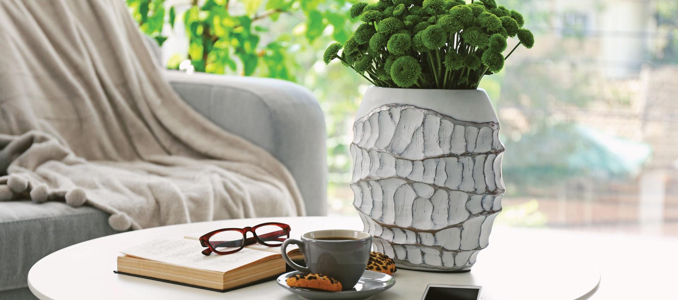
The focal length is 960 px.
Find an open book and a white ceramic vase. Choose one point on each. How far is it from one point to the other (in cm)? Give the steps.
Open book: at (203, 266), depth ~ 128.1 cm
White ceramic vase: at (428, 174), depth ~ 135.2 cm
Difference across the image ~ 32.9 cm
Depth difference = 135.2 - 128.1 = 7.1 cm
Total distance = sqrt(difference across the image**2 + depth difference**2) = sqrt(32.9**2 + 7.1**2) = 33.7 cm
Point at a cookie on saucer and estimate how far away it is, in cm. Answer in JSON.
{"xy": [314, 282], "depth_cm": 120.8}
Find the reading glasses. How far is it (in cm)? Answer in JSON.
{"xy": [241, 239], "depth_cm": 138.0}
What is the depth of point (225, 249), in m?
1.350
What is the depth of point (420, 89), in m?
1.367
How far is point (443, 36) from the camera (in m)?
1.304
